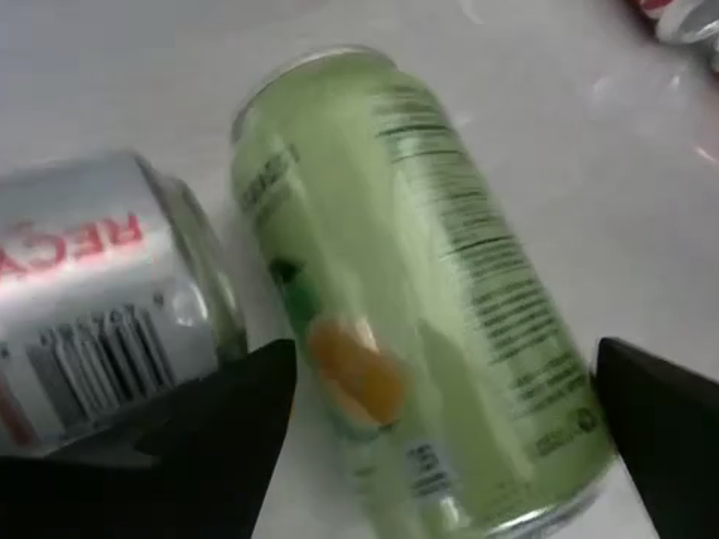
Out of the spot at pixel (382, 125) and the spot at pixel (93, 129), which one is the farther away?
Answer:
the spot at pixel (93, 129)
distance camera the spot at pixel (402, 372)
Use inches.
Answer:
3.4 inches
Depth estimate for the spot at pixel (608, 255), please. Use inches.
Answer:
8.3 inches
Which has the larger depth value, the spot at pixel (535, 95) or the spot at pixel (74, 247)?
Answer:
the spot at pixel (535, 95)
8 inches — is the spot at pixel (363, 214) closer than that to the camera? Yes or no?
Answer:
yes
